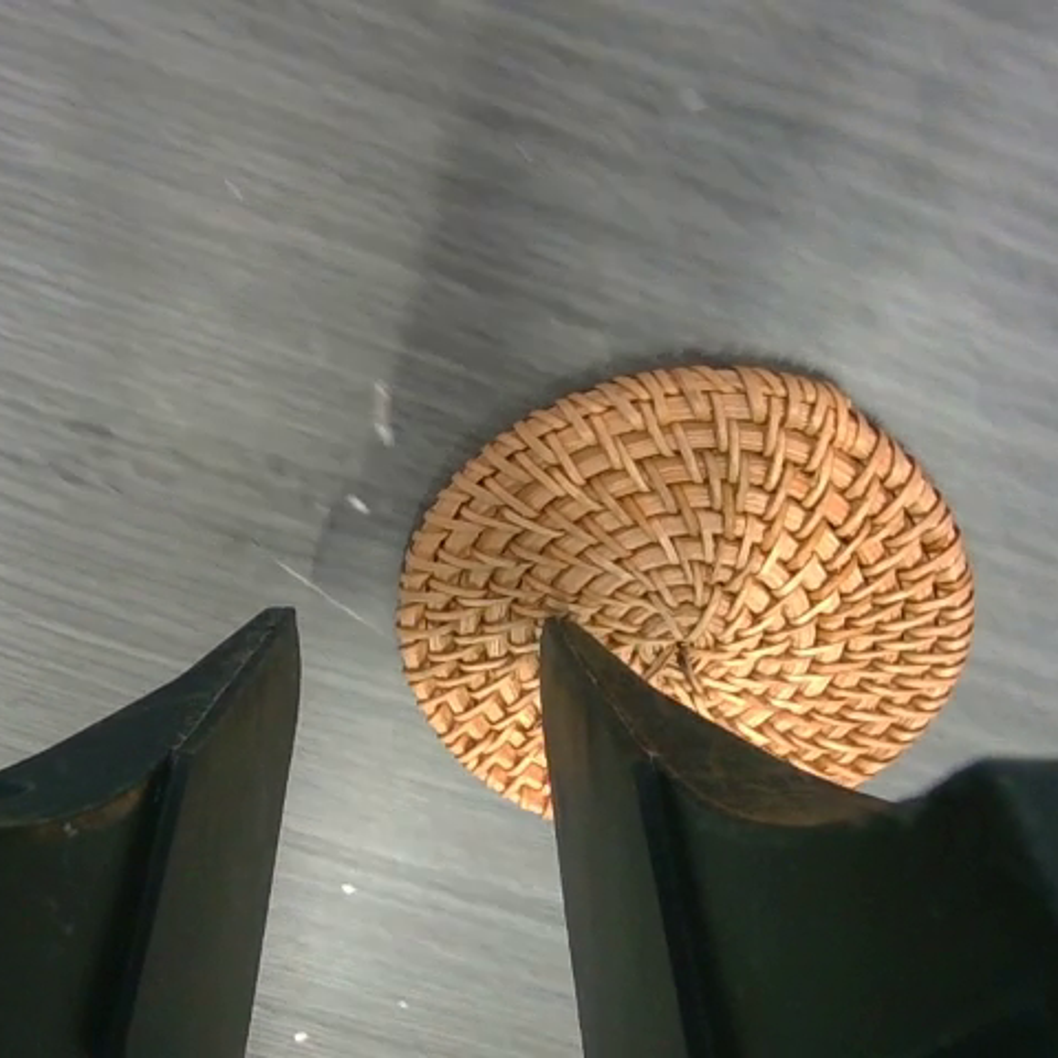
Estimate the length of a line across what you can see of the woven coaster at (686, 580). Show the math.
Real size ≈ 9.4 cm
Edges: (397, 612), (967, 555)
Size in the image = √((967 − 397)² + (612 − 555)²) = 573 px
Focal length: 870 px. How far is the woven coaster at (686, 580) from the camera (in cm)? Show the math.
Depth = focal length × real size ÷ size in the image = 870 × 9.4 ÷ 573 = 14.3 cm
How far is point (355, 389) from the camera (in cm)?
14.0
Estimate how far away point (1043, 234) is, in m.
0.118
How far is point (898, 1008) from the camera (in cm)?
4.3
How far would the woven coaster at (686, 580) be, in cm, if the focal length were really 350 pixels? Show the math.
Depth = focal length × real size ÷ size in the image = 350 × 9.4 ÷ 573 = 5.7 cm
